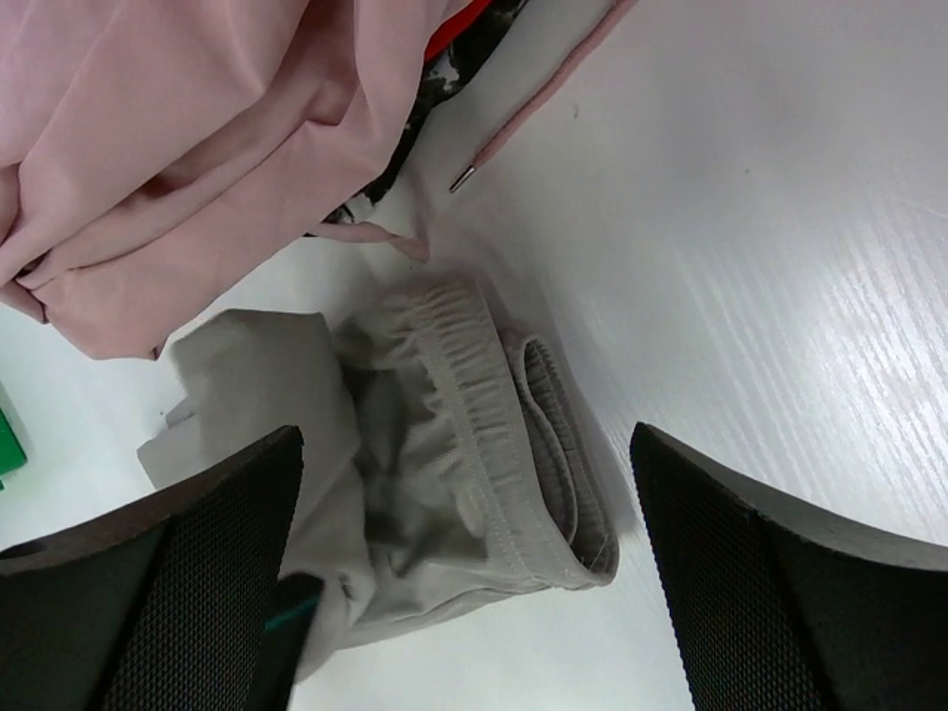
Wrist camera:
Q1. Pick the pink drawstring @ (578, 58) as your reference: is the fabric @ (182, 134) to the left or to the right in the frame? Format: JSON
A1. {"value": "left"}

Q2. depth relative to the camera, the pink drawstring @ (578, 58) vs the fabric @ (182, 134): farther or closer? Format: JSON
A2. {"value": "farther"}

